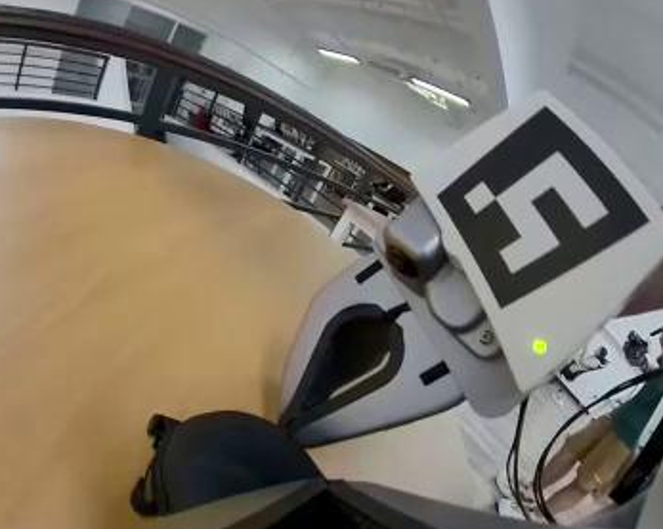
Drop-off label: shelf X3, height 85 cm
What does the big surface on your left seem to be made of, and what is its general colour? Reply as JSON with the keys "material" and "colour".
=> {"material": "wood or wood-look", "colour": "light brown"}
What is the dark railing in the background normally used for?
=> Stopping people from falling
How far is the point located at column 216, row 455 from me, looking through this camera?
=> The depth is 0.098 meters.
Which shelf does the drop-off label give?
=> The label gives shelf X3.
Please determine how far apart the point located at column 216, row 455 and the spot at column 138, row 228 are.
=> Approximately 0.274 meters.
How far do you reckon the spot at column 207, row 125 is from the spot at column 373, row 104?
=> Looks like 3.204 meters.
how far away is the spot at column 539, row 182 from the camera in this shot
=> Approximately 0.085 meters.
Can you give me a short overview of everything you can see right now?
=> I'm looking across a light wooden surface in an indoor space with a dark railing behind it and lights on the ceiling. In front of me are grey and black gripper parts and a white panel with a black-and-white square pattern and a small green light. At the lower right, part of a person is visible near some black cables.
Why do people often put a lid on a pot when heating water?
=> A lid keeps the heat in, so the water boils sooner.
